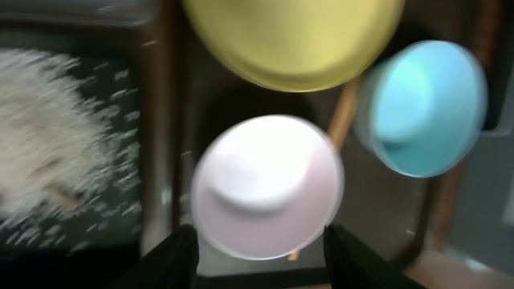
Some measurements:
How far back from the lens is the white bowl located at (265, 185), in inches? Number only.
9.8
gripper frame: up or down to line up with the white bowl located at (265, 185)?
down
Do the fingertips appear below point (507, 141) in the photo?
yes
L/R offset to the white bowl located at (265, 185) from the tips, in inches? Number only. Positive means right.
0.3
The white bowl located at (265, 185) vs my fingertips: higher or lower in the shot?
higher
